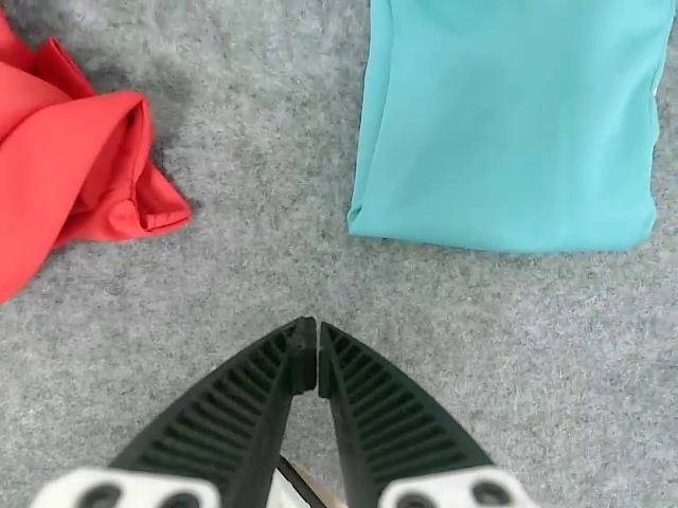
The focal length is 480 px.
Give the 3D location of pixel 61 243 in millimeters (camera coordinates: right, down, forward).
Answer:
(-125, -5, 209)

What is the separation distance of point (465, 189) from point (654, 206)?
3.60 inches

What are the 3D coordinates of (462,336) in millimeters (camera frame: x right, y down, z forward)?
(61, 44, 256)

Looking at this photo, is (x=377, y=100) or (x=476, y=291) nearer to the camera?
(x=377, y=100)

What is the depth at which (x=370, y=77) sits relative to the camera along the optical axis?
226 millimetres

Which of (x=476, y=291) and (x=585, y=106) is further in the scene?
(x=476, y=291)

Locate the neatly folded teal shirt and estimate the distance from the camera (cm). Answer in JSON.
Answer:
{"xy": [509, 118], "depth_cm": 22.3}

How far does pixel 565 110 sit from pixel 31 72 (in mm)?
241

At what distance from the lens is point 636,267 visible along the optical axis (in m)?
0.264

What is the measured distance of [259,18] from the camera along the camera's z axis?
22.9cm

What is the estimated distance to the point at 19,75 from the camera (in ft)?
0.566

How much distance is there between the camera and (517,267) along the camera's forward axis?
0.841ft

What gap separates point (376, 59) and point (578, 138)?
101mm

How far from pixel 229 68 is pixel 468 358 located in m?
0.192

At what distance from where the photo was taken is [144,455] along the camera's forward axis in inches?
3.14

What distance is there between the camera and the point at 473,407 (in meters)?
0.261

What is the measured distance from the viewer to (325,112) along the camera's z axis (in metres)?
0.237
